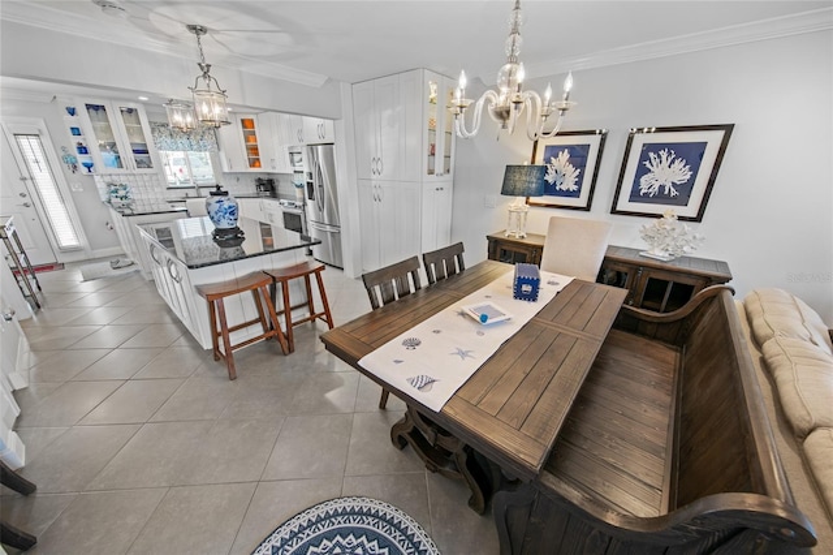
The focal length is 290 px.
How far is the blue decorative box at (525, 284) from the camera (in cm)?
172.9
